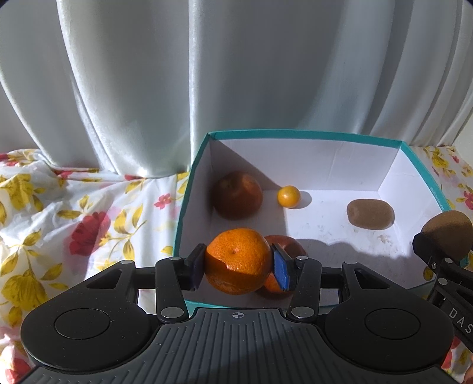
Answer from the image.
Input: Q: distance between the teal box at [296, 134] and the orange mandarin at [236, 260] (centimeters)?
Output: ~20.0 cm
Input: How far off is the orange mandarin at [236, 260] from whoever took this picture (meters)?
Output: Estimated at 0.120 m.
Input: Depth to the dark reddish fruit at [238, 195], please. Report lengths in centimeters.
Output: Around 27.8 cm.
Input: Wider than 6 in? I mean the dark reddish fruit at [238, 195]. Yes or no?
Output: no
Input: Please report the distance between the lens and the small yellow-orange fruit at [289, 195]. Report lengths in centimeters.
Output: I'd say 30.1 cm.
